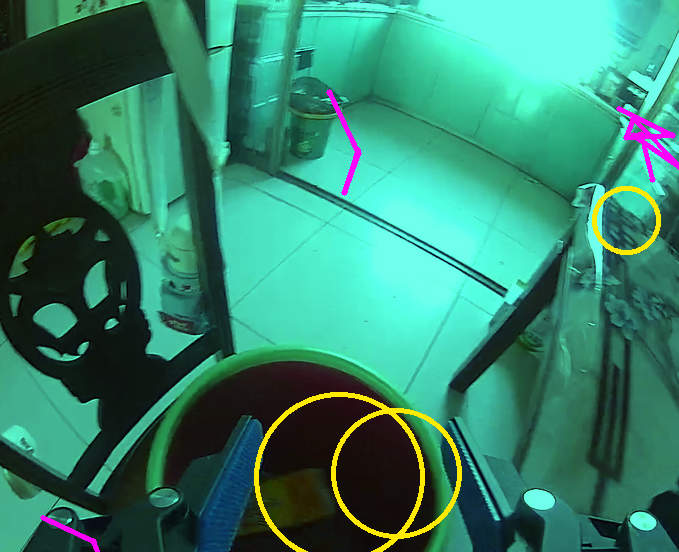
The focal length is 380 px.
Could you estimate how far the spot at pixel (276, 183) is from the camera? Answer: 1.68 metres
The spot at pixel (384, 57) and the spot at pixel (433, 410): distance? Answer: 2.45 metres
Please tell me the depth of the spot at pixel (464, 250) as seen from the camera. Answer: 1.59 metres
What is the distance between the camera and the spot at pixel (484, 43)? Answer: 2.01 metres
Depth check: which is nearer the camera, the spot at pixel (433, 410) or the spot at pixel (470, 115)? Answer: the spot at pixel (433, 410)
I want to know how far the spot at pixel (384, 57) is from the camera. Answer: 2.43 metres
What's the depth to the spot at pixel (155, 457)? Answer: 0.24 metres
